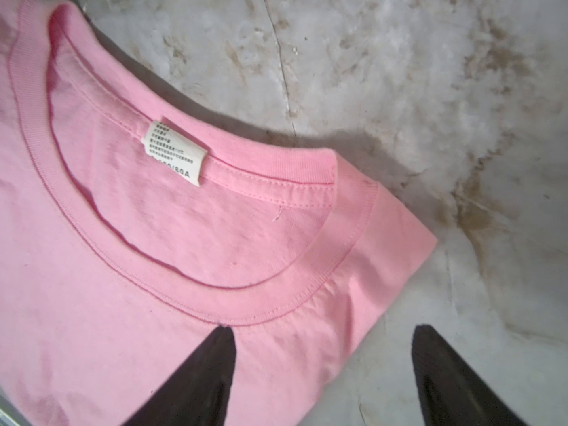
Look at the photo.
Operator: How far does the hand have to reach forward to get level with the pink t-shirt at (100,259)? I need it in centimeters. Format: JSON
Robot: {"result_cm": 5.5}
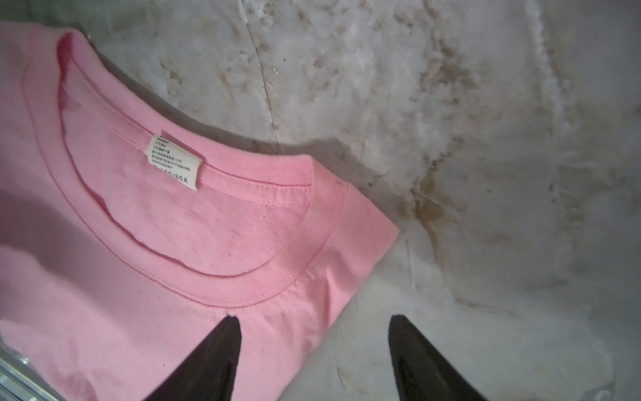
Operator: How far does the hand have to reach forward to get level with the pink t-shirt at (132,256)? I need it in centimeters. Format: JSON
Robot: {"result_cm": 5.3}
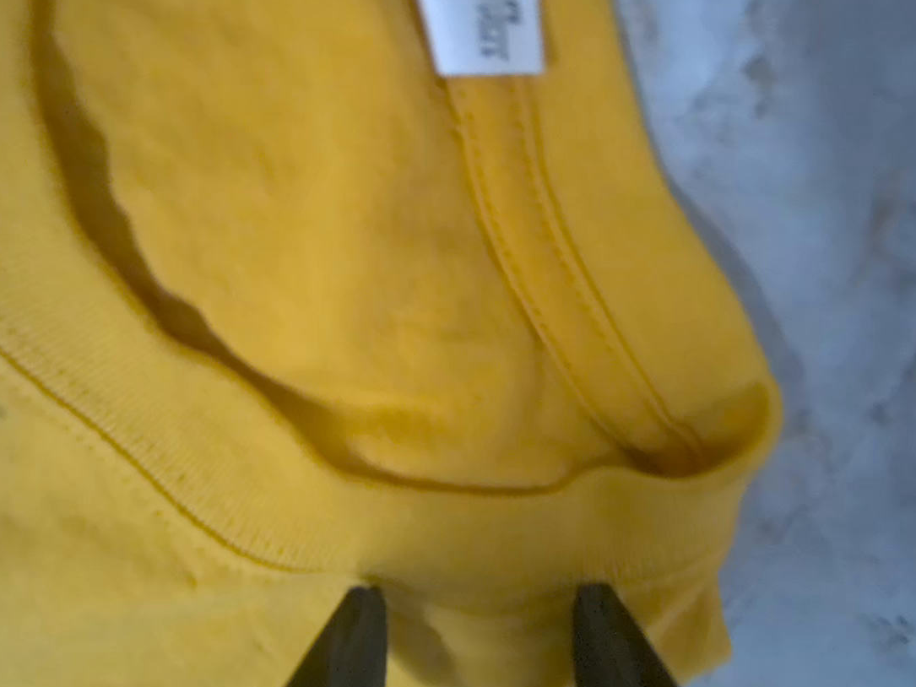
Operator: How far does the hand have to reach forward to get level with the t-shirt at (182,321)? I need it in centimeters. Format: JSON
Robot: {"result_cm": 1.5}
